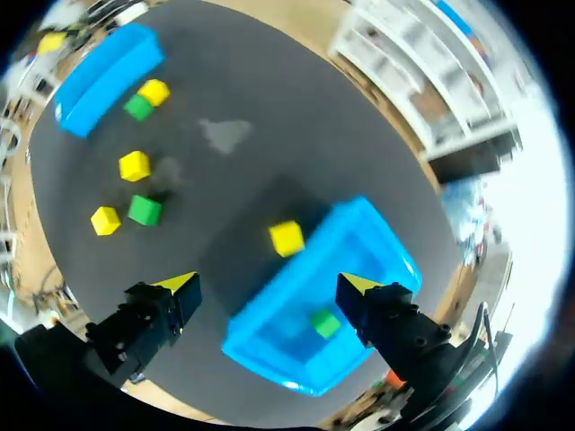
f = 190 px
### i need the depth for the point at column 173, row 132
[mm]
I'd estimate 228 millimeters.

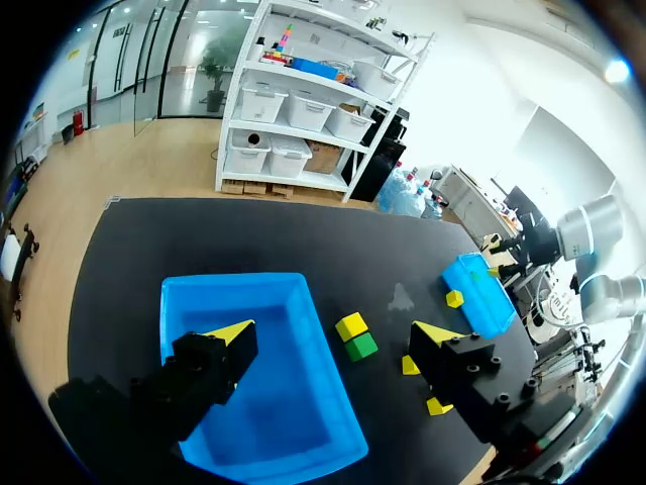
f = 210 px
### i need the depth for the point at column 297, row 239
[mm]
I'd estimate 387 millimeters.

